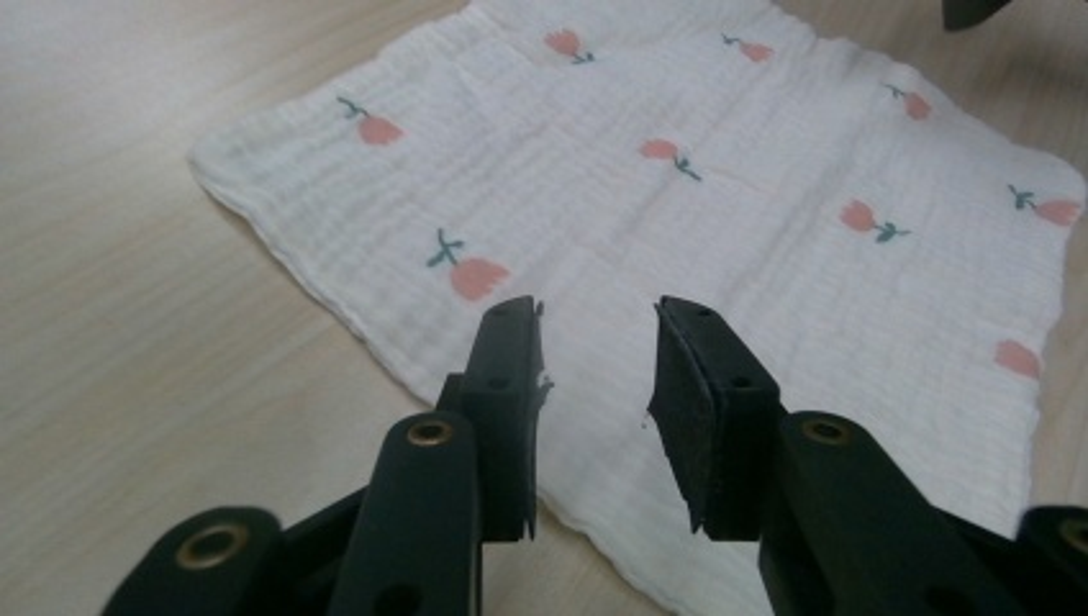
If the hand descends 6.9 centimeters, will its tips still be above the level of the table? No.
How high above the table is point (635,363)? 0.0 centimeters.
